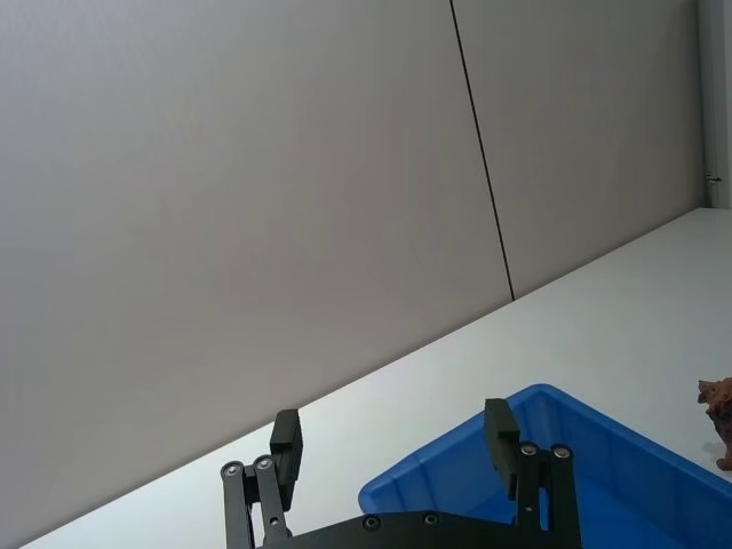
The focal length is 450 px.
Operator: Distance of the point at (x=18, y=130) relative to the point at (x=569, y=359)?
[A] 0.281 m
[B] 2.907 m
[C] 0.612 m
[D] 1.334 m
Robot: [C]
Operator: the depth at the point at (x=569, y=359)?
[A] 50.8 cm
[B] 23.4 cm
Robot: [A]
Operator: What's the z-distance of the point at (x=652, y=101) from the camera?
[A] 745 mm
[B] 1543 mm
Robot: [A]
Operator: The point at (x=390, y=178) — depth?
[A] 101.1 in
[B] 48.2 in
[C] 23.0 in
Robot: [C]
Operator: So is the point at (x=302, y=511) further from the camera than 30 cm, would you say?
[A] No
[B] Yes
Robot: [B]
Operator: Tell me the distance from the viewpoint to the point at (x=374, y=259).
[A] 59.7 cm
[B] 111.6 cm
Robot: [A]
